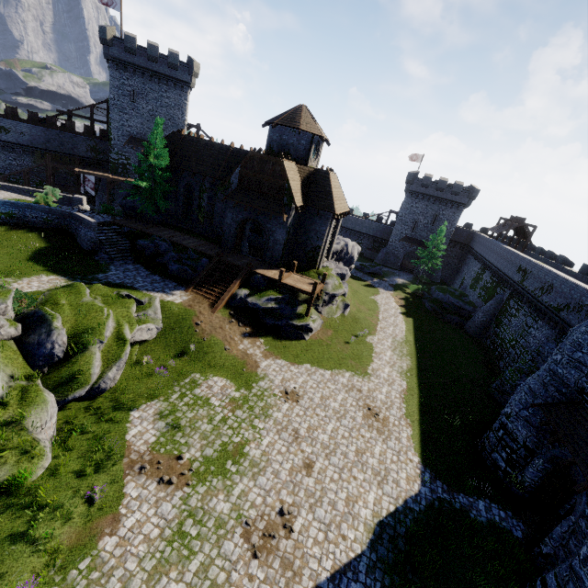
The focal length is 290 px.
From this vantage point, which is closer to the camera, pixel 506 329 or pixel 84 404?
pixel 84 404

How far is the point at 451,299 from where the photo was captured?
38625 millimetres

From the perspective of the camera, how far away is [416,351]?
27.8 meters

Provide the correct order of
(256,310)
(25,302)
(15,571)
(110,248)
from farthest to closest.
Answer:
(110,248), (256,310), (25,302), (15,571)

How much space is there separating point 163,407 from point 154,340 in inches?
208

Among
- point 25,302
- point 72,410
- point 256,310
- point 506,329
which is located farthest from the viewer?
point 506,329

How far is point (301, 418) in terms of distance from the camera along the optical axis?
663 inches

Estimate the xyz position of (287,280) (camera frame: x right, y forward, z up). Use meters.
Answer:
(-0.59, 25.14, 1.14)

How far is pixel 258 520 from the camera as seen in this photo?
11.6m

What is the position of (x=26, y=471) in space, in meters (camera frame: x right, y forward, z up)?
(-9.61, 10.55, -6.38)

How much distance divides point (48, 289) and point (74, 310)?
3.65 meters

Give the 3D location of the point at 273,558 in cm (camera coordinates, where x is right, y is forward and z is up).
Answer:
(-75, 1061, -953)

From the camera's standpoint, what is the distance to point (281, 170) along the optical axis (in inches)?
957

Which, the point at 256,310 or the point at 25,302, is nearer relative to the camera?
the point at 25,302

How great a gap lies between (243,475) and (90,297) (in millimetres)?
14297

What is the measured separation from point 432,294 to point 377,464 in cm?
3200

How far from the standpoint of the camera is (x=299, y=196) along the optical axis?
1017 inches

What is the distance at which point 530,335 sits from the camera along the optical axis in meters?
25.7

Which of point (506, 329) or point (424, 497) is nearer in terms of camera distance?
point (424, 497)

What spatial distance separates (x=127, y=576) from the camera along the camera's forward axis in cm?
927

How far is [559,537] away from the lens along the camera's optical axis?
12391 mm

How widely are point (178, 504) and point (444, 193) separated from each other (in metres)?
55.8

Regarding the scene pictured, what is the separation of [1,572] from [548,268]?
36856 mm
